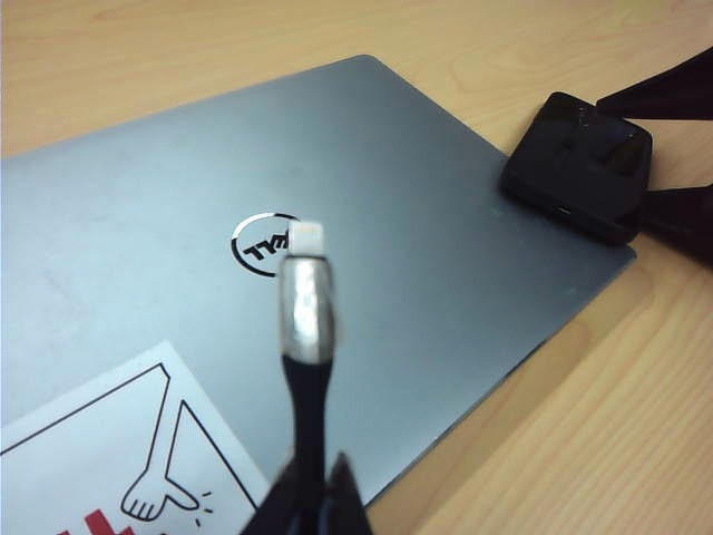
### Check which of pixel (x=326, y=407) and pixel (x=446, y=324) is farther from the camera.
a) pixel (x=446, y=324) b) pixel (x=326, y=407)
a

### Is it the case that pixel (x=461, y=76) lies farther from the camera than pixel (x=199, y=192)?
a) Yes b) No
a

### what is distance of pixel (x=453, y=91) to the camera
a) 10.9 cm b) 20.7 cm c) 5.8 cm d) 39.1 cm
d

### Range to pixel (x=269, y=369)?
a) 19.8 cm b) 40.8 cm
a

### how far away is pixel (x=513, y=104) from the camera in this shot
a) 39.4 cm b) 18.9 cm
a

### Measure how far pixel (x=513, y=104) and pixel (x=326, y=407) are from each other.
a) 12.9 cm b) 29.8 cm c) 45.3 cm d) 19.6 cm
b

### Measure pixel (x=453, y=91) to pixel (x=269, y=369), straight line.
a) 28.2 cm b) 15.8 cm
a

